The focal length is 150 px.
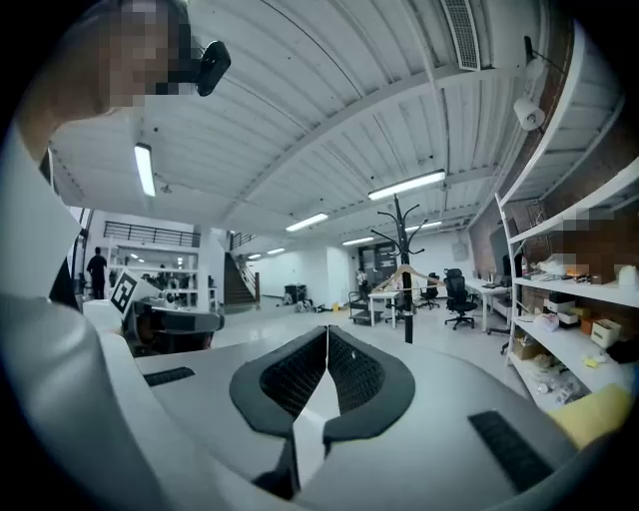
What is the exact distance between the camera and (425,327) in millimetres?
2715

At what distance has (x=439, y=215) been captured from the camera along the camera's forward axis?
3755mm

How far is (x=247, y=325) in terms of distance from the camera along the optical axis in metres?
3.62

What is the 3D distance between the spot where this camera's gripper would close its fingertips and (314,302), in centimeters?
548.7

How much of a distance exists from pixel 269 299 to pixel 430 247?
659.0 cm

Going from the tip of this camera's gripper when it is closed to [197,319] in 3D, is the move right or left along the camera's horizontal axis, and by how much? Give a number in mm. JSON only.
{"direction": "left", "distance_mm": 158}

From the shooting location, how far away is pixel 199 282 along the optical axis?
2.98 metres

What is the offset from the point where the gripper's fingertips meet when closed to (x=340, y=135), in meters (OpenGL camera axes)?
(0.196, 1.529, -1.465)

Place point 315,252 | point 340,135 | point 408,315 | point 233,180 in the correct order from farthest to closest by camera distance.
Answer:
point 315,252, point 233,180, point 340,135, point 408,315

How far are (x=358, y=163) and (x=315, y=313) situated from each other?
14.940ft

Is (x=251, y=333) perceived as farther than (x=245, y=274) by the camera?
No

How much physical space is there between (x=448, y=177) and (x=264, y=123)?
10.149 feet

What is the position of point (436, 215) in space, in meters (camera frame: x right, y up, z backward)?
(3.334, 1.185, -3.846)

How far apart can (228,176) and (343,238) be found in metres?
4.26

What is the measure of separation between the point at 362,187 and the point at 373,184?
22.1cm

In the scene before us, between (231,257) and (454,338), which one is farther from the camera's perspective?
(231,257)

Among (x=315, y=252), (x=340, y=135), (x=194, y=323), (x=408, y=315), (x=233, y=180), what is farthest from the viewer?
(x=315, y=252)

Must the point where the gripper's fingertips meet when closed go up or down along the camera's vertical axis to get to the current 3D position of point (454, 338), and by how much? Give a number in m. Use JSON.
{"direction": "down", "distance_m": 1.418}

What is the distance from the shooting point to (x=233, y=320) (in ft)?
12.41

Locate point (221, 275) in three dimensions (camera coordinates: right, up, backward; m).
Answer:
(-3.993, -0.822, -5.058)

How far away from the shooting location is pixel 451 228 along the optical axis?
14.215 feet

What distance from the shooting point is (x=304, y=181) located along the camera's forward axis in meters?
2.50

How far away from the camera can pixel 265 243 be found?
5.55 m

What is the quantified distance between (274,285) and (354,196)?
471.9 cm

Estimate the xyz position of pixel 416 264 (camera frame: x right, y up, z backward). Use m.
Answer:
(3.341, -0.384, -5.026)

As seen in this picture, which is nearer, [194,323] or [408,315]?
[194,323]

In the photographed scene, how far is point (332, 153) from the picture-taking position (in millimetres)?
1855
